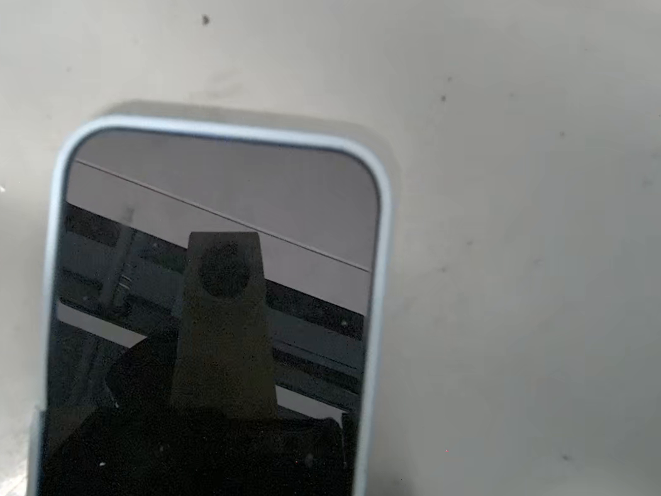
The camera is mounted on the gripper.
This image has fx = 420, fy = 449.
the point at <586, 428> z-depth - 0.114 metres
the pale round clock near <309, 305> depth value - not in view
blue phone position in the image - <214, 306>
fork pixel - no fork in view
